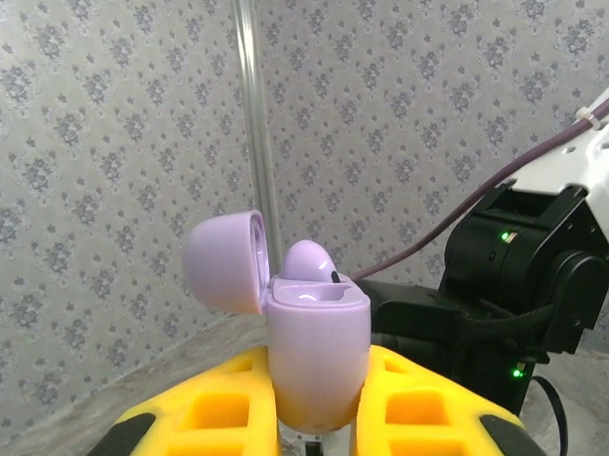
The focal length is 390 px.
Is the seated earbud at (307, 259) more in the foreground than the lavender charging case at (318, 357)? Nope.
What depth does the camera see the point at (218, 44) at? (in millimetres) 868 mm.
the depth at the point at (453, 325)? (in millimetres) 209 mm.
